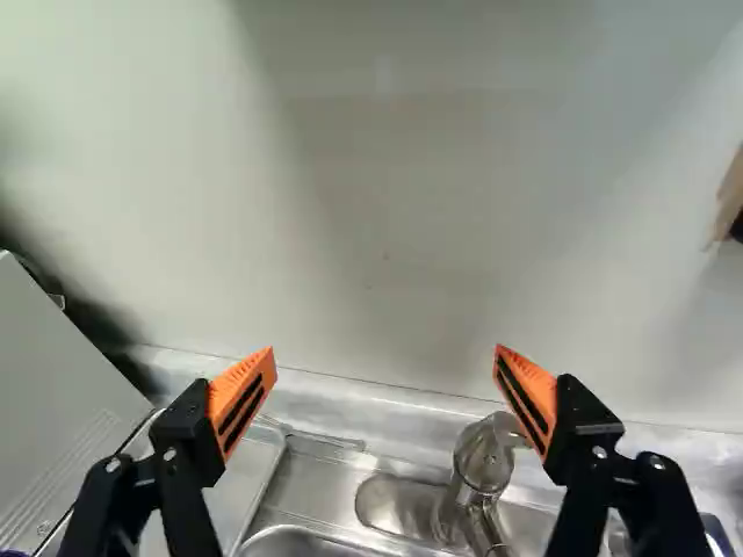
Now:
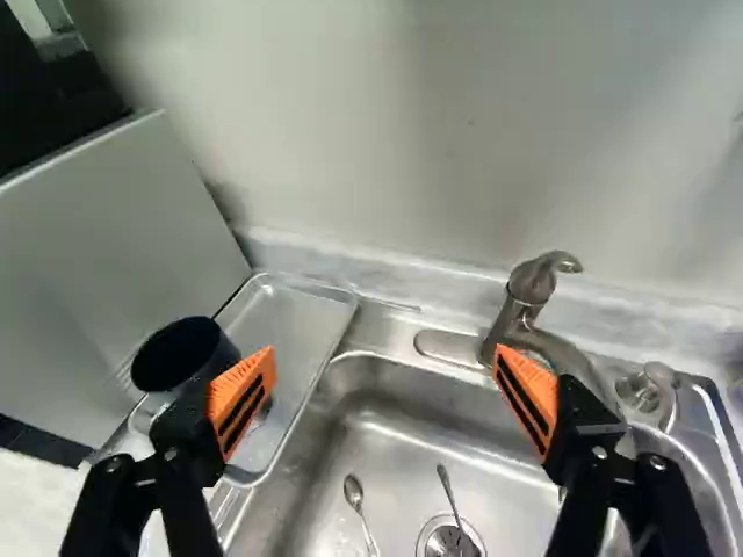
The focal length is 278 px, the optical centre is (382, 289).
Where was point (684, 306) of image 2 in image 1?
[674, 438]
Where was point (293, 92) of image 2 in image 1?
[174, 218]
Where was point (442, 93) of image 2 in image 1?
[347, 224]
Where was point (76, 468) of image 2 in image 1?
out of view
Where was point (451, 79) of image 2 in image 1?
[353, 210]
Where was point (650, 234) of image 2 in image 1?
[621, 365]
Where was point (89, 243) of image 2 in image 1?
out of view
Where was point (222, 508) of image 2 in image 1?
out of view
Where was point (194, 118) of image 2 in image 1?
[71, 241]
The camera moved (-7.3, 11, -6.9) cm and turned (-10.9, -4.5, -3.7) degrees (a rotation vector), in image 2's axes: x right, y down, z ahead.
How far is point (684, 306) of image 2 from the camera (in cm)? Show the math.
In image 1: (674, 438)
Lens distortion: too large to triangulate
Depth ≈ 37.8 cm
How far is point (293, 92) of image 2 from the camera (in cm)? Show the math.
In image 1: (174, 218)
Lens distortion: small
Corrected for the turn = (174, 218) rotated by (10.9, 4.5, 3.7) degrees = (199, 151)
Disparity in x = 199 - 293 = -94 px
Pixels from centre = 199 - 382 = -183 px
Depth = (focal length · move right - pixels from centre · move ahead) / disparity = (278 · (-7.3) - (-183) · (-6.9)) / (-94) = (-2029.4 - 1262.7) / (-94) = -3292.1 / (-94) = 35.0 cm
